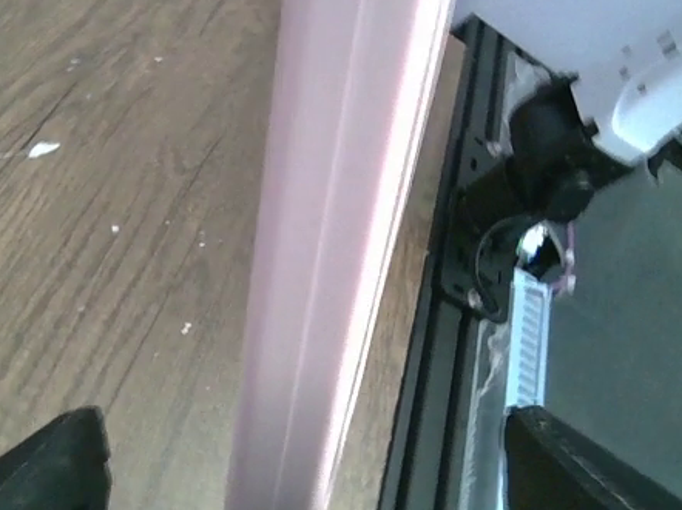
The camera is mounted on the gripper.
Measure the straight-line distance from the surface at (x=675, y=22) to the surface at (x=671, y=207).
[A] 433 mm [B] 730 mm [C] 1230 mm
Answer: [A]
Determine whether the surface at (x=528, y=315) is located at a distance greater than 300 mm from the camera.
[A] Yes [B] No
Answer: [A]
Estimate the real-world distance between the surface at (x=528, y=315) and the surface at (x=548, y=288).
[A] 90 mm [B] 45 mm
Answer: [B]
